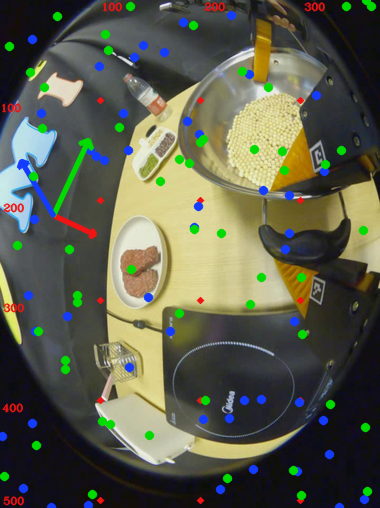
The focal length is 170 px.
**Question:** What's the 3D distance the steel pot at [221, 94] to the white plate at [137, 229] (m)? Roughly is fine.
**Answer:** 0.37

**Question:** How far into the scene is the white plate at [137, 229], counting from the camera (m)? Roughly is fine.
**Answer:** 0.41

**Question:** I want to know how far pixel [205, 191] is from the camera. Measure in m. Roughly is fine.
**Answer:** 0.31

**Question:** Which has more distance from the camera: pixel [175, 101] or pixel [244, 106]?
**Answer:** pixel [175, 101]

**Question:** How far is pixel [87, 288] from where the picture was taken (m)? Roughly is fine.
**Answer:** 0.45

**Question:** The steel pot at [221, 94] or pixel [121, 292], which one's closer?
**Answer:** steel pot at [221, 94]

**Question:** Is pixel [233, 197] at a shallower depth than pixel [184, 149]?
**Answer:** No

